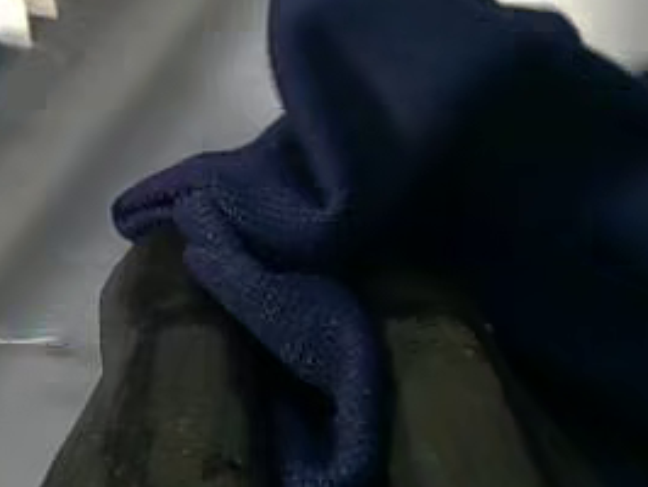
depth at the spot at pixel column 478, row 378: 68 millimetres
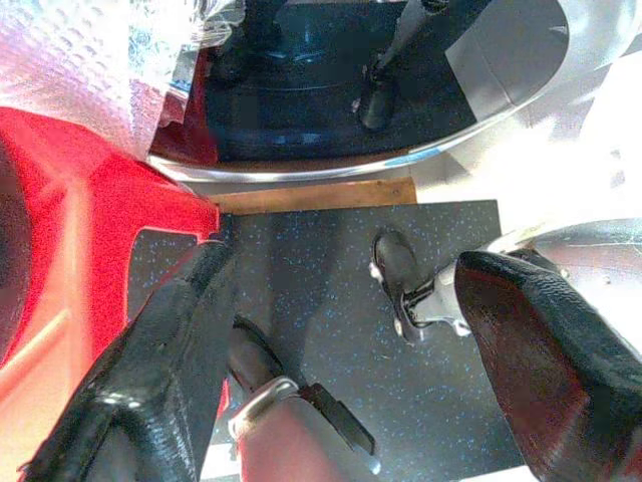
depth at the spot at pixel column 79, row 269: 237 millimetres
